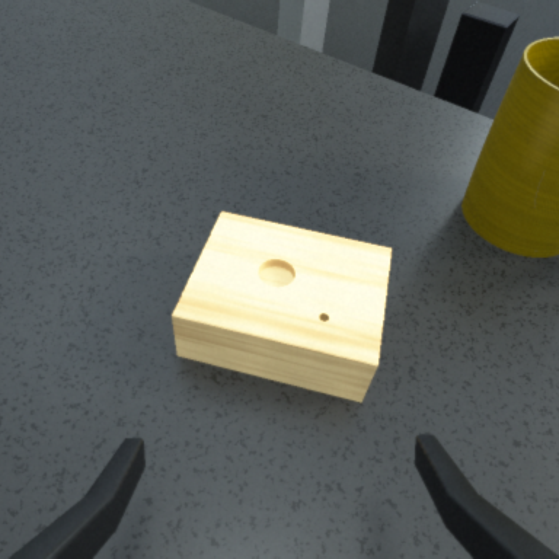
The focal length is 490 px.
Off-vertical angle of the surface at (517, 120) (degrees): 1
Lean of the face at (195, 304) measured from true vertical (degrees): 90
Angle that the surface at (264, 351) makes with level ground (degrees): 90
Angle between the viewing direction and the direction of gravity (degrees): 41
